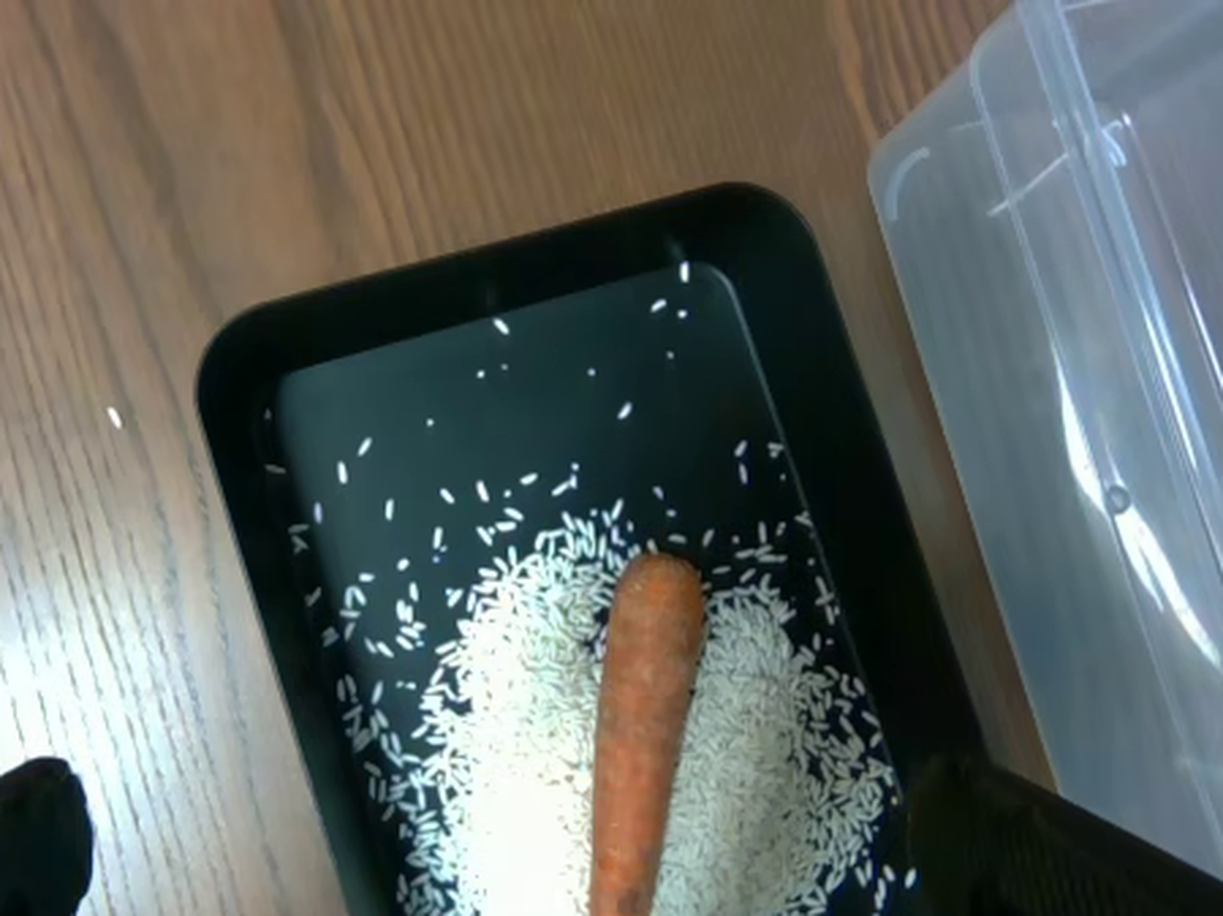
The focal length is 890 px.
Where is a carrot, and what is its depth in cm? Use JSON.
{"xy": [659, 599], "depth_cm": 25.9}
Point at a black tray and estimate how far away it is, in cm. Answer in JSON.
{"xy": [351, 362], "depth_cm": 28.0}
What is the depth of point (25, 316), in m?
0.272
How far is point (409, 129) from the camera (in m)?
0.292
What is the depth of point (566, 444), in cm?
28.7
